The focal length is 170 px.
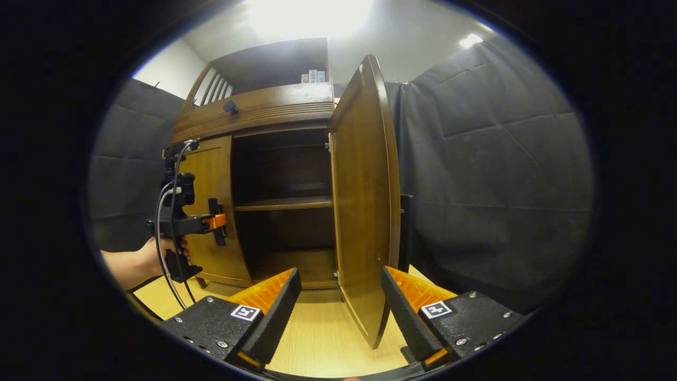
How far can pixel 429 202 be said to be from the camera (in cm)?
82.5

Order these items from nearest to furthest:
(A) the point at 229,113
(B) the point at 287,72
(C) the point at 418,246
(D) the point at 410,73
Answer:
(A) the point at 229,113, (B) the point at 287,72, (C) the point at 418,246, (D) the point at 410,73

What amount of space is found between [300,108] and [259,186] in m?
0.48

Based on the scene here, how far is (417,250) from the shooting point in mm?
865

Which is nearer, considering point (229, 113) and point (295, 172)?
point (229, 113)

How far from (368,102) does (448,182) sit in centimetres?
74.5

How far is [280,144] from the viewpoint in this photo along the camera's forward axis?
600 millimetres

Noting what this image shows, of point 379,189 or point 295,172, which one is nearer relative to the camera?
point 379,189

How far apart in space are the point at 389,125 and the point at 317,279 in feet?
1.72

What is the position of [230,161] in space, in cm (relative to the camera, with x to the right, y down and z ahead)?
(-29.2, -10.1, 37.8)

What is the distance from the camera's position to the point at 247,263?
420 mm

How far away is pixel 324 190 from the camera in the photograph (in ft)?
2.49

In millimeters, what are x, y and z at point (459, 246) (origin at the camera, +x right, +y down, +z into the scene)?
(533, 265, 595)

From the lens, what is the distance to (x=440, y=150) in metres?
0.76

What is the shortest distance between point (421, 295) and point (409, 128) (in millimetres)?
1179

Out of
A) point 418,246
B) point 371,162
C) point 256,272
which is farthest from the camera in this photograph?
point 418,246

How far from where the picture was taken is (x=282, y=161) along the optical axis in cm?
72.9

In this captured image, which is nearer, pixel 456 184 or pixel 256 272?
pixel 256 272

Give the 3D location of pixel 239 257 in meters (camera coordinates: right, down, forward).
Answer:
(-0.286, 0.202, 0.393)

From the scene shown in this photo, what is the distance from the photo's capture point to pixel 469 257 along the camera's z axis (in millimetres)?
528

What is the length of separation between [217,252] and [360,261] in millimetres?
432

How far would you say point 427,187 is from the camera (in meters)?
0.85

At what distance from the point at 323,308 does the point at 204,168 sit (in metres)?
0.59
